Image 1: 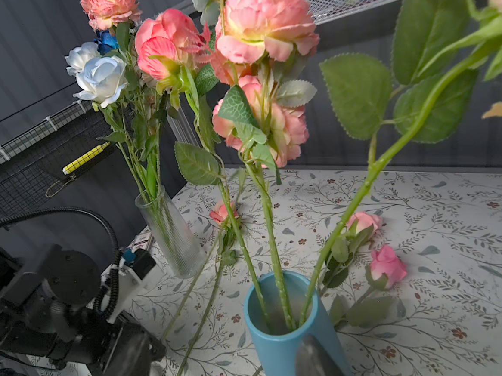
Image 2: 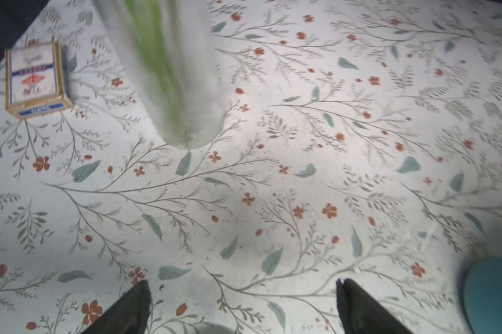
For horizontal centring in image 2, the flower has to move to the right.
